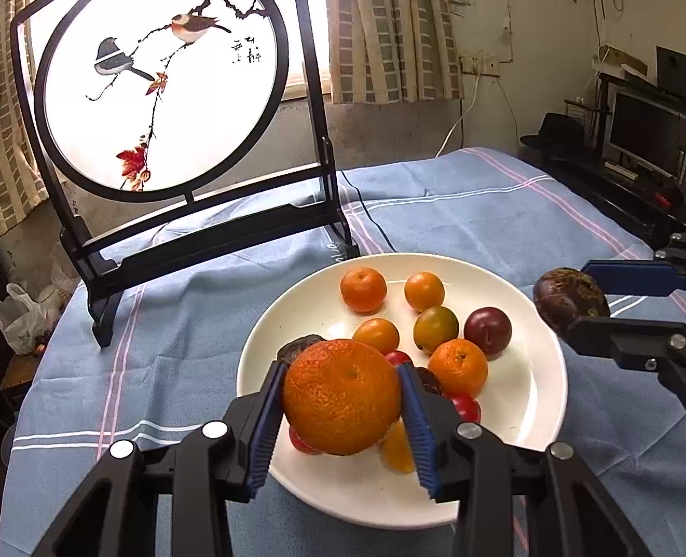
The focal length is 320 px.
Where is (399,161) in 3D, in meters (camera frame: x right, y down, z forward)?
(0.207, -0.433, 1.108)

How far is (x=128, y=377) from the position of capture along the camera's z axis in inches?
10.46

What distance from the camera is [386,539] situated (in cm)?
14.8

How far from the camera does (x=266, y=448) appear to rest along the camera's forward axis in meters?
0.079

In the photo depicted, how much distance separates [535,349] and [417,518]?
166 millimetres

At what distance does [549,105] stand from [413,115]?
2.241 feet

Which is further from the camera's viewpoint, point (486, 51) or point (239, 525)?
point (486, 51)

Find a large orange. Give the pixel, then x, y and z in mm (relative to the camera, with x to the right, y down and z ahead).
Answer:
[343,398], at (0, 37, 95)

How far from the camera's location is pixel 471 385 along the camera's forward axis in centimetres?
20.0

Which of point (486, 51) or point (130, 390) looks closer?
point (130, 390)

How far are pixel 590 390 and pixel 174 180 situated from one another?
18.53 inches

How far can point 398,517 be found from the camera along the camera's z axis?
13.7 cm

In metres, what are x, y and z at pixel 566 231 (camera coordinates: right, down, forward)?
(0.327, -0.072, 0.381)

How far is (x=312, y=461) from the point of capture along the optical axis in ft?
0.620

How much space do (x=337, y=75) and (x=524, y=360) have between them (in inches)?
33.97

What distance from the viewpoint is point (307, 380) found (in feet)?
0.324

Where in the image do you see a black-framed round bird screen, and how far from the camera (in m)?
(159,85), 0.254 m

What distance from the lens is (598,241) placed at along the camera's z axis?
35.2 cm

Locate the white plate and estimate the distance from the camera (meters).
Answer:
[527,417], 0.188 meters

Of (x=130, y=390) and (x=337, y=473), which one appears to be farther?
(x=130, y=390)
